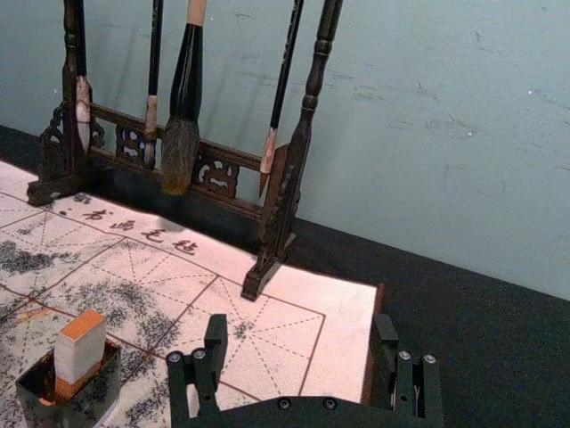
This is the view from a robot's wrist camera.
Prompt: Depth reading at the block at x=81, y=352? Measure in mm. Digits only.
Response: 149

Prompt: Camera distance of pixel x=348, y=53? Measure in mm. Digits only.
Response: 375

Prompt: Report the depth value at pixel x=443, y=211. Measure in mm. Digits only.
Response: 404

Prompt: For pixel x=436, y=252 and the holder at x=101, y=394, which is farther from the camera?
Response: pixel x=436, y=252

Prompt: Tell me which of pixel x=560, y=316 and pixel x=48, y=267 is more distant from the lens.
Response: pixel x=560, y=316

